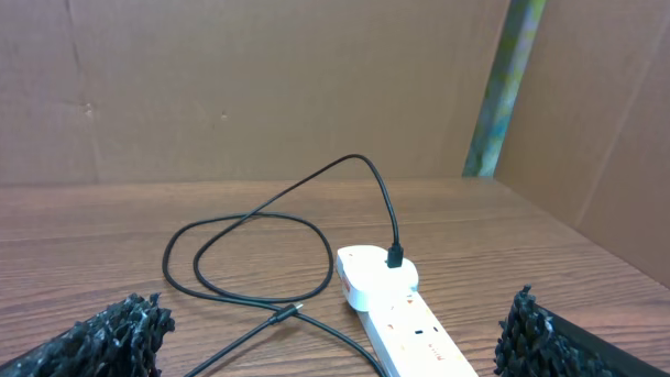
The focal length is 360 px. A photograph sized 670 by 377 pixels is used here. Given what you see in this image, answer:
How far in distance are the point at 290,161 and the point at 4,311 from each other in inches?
15.99

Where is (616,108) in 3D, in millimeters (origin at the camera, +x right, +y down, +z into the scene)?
(390, -111, 491)

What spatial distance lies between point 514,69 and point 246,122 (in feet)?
1.598

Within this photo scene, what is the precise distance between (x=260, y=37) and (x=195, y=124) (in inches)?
6.59

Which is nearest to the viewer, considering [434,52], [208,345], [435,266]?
[208,345]

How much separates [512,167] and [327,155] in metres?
0.355

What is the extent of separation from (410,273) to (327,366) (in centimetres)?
10.8

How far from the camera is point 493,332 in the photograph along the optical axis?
1.138 ft

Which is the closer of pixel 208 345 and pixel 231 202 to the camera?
pixel 208 345

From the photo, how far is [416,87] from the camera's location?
621 millimetres

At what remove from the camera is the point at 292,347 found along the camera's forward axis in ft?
1.019

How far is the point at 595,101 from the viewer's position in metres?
0.517

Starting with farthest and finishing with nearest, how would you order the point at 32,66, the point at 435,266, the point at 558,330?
the point at 32,66, the point at 435,266, the point at 558,330

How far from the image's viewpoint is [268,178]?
0.623m

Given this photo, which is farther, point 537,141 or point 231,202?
point 537,141

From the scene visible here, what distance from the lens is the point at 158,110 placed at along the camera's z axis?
53.9 centimetres

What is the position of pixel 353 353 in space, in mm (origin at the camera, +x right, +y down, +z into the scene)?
(16, 144, 310)

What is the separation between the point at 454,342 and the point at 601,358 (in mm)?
299

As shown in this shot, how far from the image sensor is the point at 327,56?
0.565 meters

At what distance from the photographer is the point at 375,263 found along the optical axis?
33.7cm

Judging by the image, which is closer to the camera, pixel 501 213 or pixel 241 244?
pixel 241 244

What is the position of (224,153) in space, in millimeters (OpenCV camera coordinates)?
(-182, -58, 589)

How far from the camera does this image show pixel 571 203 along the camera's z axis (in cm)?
56.0
